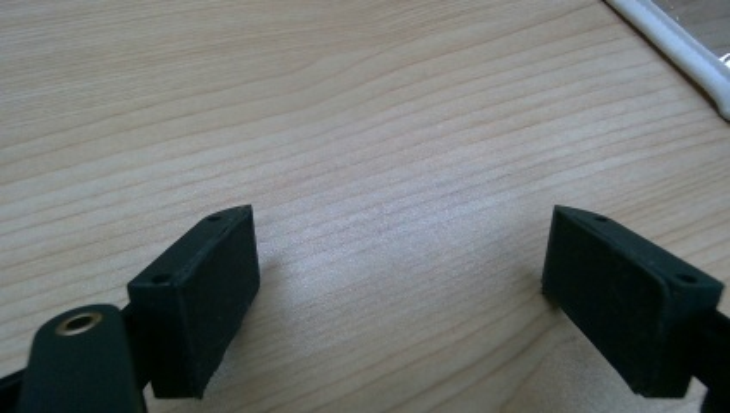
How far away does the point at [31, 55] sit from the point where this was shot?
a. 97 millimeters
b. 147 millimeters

b. 147 millimeters

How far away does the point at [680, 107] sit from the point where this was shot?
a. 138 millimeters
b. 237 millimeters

a. 138 millimeters

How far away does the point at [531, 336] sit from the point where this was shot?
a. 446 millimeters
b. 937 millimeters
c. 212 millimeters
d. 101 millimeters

d. 101 millimeters

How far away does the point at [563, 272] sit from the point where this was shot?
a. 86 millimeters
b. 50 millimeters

a. 86 millimeters

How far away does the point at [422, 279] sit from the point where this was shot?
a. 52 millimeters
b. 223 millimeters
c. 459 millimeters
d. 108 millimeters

d. 108 millimeters

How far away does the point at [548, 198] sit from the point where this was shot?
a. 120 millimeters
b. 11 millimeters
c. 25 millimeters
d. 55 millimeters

a. 120 millimeters

